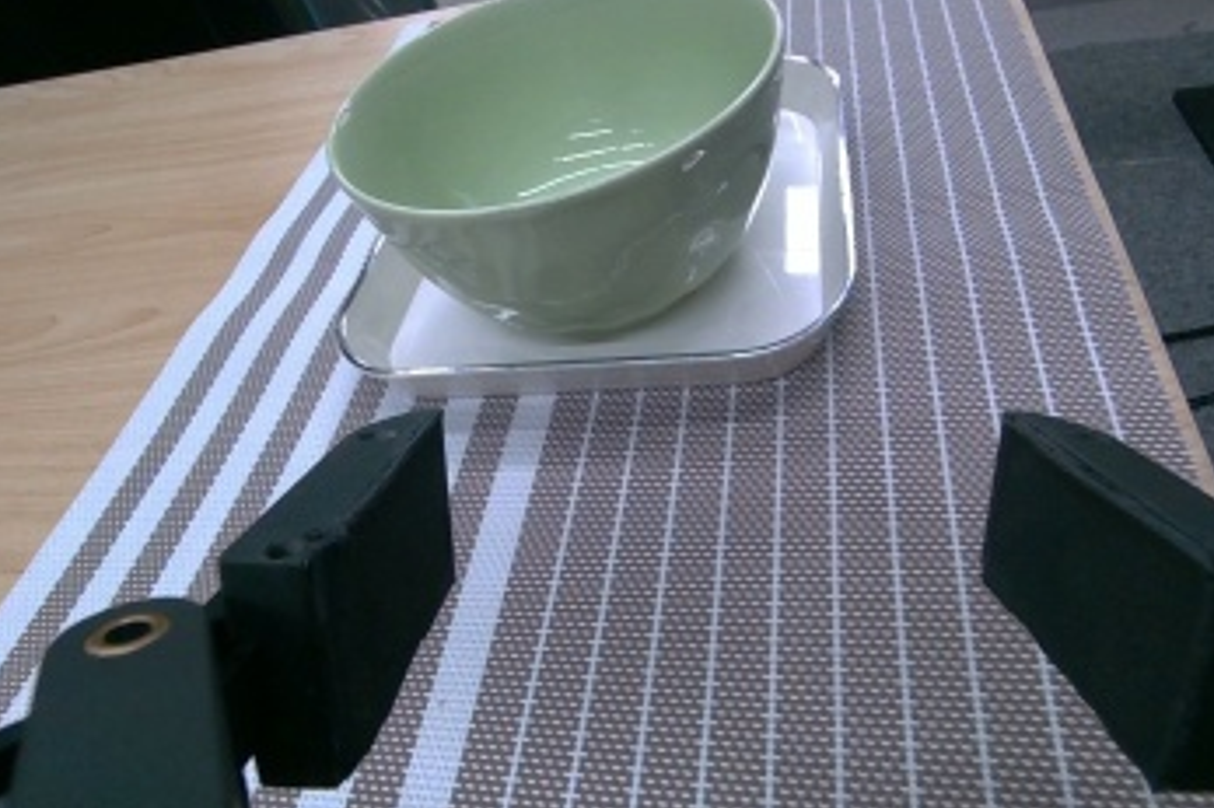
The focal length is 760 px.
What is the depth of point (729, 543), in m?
0.176
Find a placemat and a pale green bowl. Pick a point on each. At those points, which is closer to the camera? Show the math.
Placemat: pixel (725, 652), depth ~ 15.9 cm
Pale green bowl: pixel (551, 138), depth ~ 25.6 cm
Compare the depths: 15.9 < 25.6
Answer: placemat
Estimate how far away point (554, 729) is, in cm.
15.7
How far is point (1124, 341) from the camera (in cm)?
18.8
